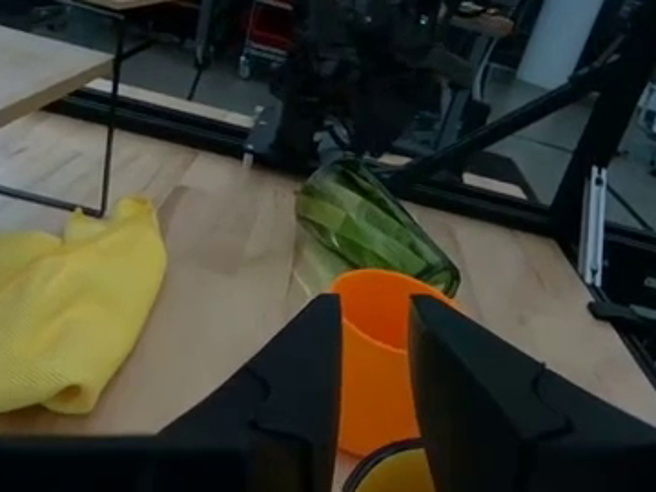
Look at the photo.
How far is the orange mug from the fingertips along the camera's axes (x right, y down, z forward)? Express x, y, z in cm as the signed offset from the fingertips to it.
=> (1.7, 9.7, 24.1)
